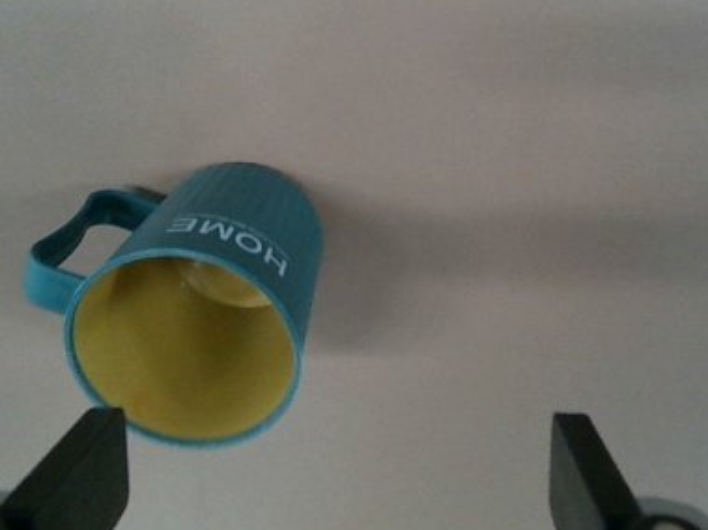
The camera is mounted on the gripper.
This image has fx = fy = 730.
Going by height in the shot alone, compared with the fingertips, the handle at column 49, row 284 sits higher.
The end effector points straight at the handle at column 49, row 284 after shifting 4.4 in to the left and 0.2 in up.
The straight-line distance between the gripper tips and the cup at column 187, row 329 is 7.0 in.
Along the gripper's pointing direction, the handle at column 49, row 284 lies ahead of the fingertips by 3.7 in.
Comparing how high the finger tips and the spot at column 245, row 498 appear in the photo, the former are higher.
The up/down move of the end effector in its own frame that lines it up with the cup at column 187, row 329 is 1.3 in down.
